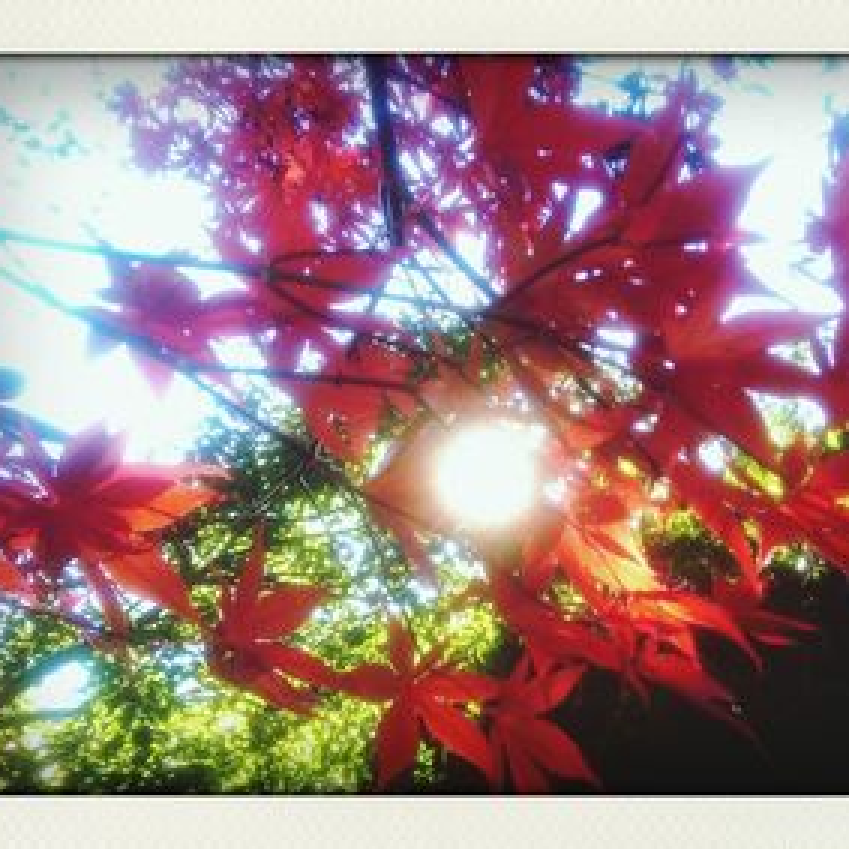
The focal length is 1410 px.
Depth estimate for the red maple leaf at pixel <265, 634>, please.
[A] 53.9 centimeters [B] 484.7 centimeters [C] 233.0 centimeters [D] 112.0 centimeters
A
